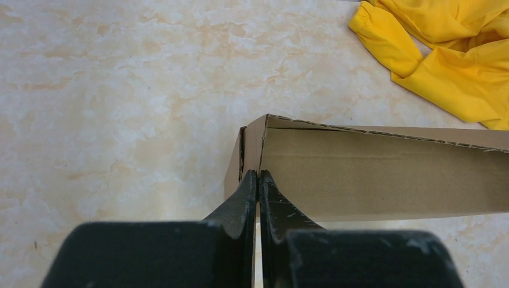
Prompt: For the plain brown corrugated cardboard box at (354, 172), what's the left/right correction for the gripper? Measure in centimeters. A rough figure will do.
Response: 7 cm to the right

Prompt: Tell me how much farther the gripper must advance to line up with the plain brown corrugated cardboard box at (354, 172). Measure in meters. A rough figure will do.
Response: 0.03 m

